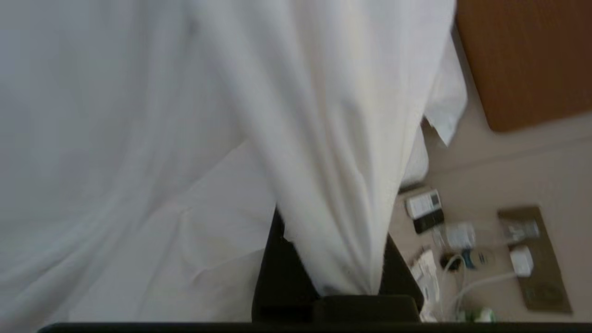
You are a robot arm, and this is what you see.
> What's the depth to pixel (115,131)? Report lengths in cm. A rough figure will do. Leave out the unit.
22
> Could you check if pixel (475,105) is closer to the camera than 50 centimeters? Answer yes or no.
no
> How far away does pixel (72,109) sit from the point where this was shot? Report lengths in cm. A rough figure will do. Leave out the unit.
20
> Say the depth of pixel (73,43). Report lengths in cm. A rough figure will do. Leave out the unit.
21
